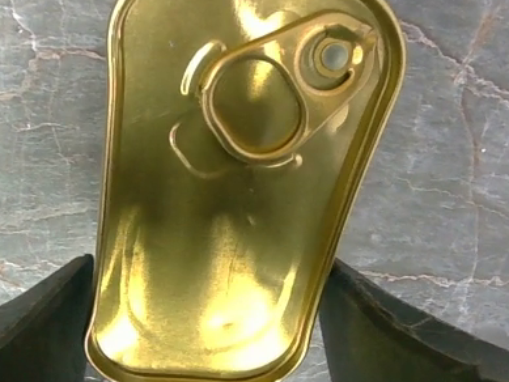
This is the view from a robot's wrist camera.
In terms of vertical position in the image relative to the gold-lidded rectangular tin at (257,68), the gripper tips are further down.
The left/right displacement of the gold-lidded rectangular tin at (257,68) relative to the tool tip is 1 centimetre right.
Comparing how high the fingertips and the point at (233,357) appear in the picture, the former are higher.
